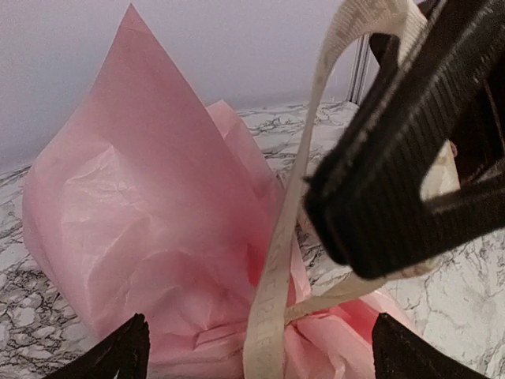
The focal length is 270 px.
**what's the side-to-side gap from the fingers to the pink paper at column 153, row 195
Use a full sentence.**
The left/right displacement of the pink paper at column 153, row 195 relative to the tool tip is 7.5 cm left.

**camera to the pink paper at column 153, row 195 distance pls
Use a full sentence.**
The distance between the lens and the pink paper at column 153, row 195 is 18.0 cm.

